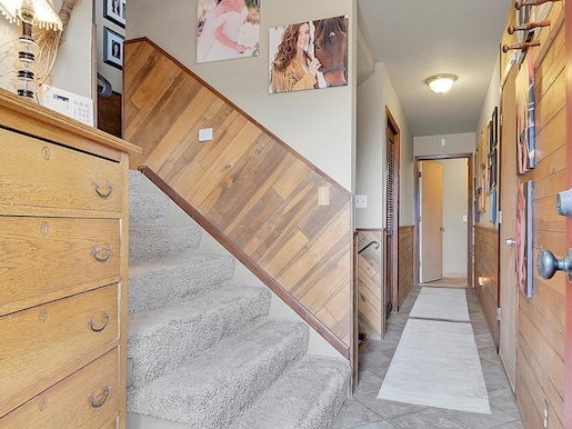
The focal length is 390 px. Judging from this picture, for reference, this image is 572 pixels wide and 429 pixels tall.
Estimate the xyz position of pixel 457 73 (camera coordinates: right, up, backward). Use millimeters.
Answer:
(1673, 1375, -3901)

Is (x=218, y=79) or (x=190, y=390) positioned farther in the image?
(x=218, y=79)

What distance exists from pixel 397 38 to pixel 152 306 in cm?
271

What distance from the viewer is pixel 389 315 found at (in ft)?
14.4

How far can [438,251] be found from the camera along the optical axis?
7128mm

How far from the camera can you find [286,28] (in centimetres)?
252

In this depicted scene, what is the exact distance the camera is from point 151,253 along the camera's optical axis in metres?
2.31

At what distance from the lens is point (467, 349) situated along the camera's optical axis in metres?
3.19

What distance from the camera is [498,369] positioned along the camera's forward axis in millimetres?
2789

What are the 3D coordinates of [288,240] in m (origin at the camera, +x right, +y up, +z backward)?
(0.01, -0.17, -2.50)

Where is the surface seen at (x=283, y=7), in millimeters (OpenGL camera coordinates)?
(-16, 1332, -2530)

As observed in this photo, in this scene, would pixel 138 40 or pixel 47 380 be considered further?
pixel 138 40

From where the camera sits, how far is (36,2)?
1.23 metres

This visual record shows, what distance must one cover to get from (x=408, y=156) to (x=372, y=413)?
14.9ft

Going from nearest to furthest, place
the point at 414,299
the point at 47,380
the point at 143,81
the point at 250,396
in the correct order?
1. the point at 47,380
2. the point at 250,396
3. the point at 143,81
4. the point at 414,299

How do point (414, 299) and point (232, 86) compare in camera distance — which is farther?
point (414, 299)

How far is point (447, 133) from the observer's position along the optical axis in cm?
640

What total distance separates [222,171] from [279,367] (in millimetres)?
1324

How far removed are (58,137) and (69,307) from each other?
0.43 metres

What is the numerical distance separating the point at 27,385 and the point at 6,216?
380 mm

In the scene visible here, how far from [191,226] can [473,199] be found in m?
4.66

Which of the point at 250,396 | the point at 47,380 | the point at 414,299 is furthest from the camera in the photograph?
the point at 414,299

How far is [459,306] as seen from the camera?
481cm
